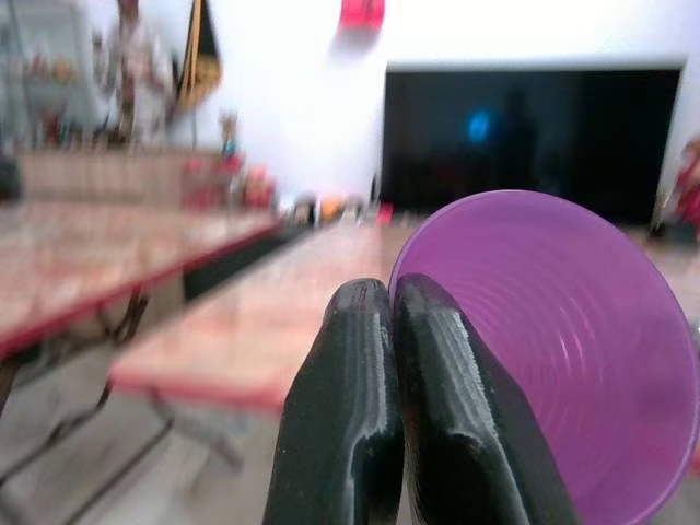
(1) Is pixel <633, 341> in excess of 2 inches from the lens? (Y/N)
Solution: Y.
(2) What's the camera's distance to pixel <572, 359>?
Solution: 0.129 meters.
